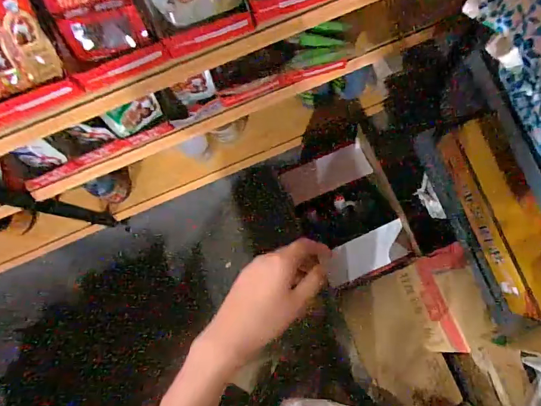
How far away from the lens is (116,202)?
1.291 m

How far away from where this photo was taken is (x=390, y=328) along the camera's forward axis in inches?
40.20

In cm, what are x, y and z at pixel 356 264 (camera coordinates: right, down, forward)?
(23.1, 16.1, 103.7)

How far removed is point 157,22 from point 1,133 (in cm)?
34.2

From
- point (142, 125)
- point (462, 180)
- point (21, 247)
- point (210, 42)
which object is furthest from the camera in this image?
point (21, 247)

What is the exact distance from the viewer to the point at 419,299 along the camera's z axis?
2.993ft

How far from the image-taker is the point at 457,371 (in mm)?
996

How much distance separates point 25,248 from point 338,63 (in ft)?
3.832

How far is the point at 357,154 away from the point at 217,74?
434 mm

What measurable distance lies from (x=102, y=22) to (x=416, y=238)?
788 mm

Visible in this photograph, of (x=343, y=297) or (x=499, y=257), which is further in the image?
(x=343, y=297)

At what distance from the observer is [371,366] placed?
39.78 inches

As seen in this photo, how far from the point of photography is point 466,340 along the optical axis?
0.853 metres

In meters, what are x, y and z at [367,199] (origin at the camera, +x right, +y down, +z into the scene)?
(0.266, -0.008, 1.065)

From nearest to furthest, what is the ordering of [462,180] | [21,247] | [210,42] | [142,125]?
[210,42] → [462,180] → [142,125] → [21,247]

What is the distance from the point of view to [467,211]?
0.859 m

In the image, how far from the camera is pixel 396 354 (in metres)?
1.014

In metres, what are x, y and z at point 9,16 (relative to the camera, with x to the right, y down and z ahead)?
(-0.382, -0.276, 0.639)

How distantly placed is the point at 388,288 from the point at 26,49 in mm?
905

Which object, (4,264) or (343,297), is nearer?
(343,297)

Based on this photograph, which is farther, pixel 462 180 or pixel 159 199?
pixel 159 199

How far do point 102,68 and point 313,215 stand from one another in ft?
1.934

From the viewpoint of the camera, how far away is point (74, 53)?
70.4 cm
